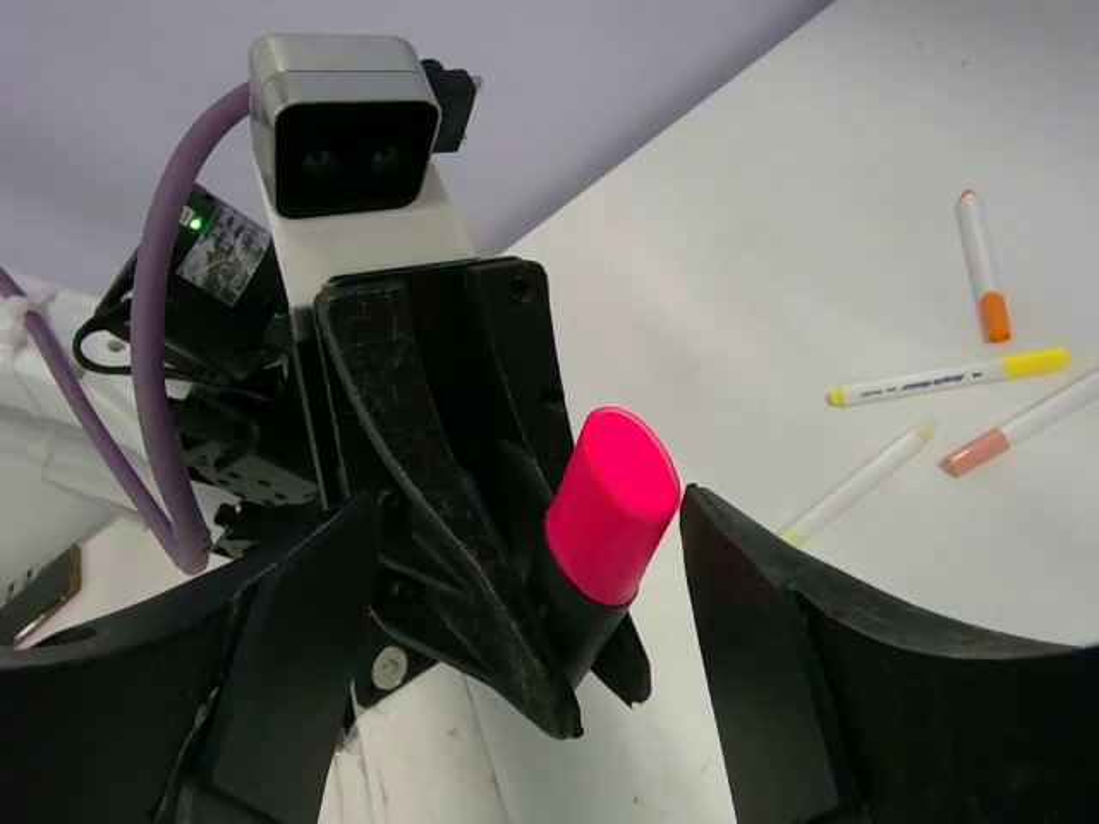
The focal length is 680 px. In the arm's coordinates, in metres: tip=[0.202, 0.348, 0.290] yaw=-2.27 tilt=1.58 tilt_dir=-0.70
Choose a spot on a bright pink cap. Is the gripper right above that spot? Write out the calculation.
Bright pink cap: at (612, 510)
Spot straight below the gripper: (791, 769)
Gap right in the image ≈ 0.025 m, ignoring height (the point only appears left of the landing spot because of the viewpoint)
Gap up in the image ≈ -0.017 m, ignoring height (the point only appears above the landing spot because of the viewpoint)
Image right, in the arm's axes = (cos(yaw), sin(yaw)) = (cos(-2.27), sin(-2.27)) = (-0.644, -0.765)
Image up, in the arm's axes = (-sin(yaw), cos(yaw)) = (0.765, -0.644)
Move = gap right · image right + gap up · image up = 0.025 · (-0.644, -0.765) + (-0.017) · (0.765, -0.644) = (-0.029, -0.008) m
New position = tip + move = (0.202, 0.348) + (-0.029, -0.008) = (0.173, 0.340) m
Distance to move = √((-0.029)² + (-0.008)²) = 0.030 m
Lined up (within 0.02 m)? 0.030 ≥ 0.02, so no
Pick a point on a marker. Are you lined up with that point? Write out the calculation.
Marker: at (1043, 361)
Spot straight below the gripper: (791, 769)
Gap right in the image ≈ 0.182 m
Gap up in the image ≈ 0.178 m
Image right, in the arm's axes = (cos(yaw), sin(yaw)) = (cos(-2.27), sin(-2.27)) = (-0.644, -0.765)
Image up, in the arm's axes = (-sin(yaw), cos(yaw)) = (0.765, -0.644)
Move = gap right · image right + gap up · image up = 0.182 · (-0.644, -0.765) + 0.178 · (0.765, -0.644) = (0.019, -0.254) m
New position = tip + move = (0.202, 0.348) + (0.019, -0.254) = (0.221, 0.094) m
Distance to move = √(0.019² + (-0.254)²) = 0.255 m
Lined up (within 0.02 m)? 0.255 ≥ 0.02, so no
